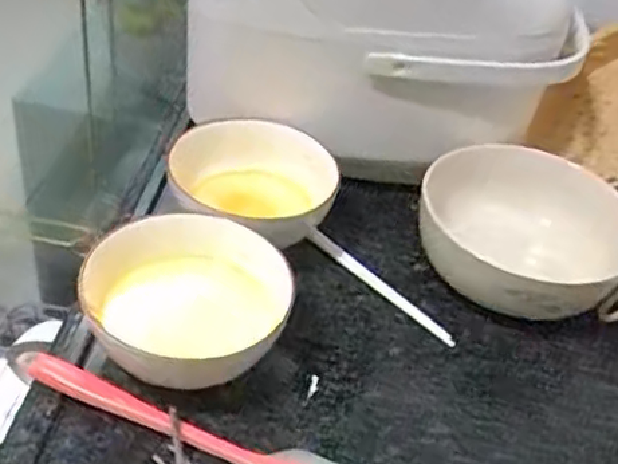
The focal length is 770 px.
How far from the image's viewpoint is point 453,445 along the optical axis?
56.2cm

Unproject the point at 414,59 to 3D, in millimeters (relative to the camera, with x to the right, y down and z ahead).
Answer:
(92, -150, 670)

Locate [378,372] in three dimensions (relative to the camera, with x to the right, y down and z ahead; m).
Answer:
(0.055, 0.111, 0.609)

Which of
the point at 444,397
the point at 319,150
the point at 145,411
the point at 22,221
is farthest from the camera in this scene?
the point at 22,221

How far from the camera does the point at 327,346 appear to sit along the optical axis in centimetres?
62.6

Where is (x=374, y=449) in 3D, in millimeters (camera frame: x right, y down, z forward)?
(47, 156, 551)

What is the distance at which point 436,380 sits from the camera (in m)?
0.61

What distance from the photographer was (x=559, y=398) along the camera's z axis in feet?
1.99

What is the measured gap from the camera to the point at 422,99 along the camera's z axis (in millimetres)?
686

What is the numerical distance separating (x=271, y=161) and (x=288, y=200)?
4.0cm

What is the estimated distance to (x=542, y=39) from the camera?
0.68 m

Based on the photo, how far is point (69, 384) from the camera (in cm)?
54.0

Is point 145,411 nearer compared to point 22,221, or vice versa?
point 145,411

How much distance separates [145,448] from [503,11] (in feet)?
1.47

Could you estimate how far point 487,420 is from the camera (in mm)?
584

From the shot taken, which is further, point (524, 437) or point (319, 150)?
point (319, 150)

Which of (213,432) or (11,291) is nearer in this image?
(213,432)

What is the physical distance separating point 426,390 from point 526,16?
12.58 inches

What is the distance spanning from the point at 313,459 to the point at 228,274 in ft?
0.53

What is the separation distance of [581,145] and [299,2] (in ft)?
1.25

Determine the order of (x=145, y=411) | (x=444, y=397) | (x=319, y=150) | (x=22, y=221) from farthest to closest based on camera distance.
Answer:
(x=22, y=221) > (x=319, y=150) > (x=444, y=397) > (x=145, y=411)

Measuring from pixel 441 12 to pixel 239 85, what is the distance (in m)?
0.20

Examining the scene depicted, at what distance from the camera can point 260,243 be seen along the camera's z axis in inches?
23.42
